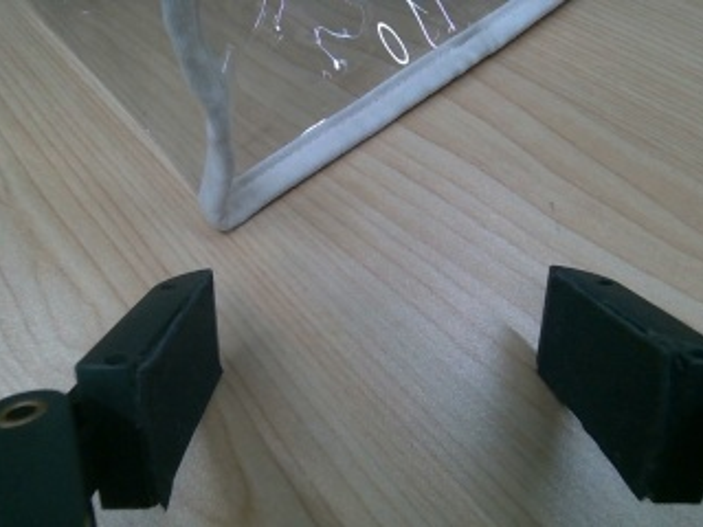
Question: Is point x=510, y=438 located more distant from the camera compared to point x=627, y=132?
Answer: No

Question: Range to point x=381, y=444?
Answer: I'd say 3.8 in.

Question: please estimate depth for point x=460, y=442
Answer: Approximately 3.9 in.

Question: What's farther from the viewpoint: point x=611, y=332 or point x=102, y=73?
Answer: That's point x=102, y=73.

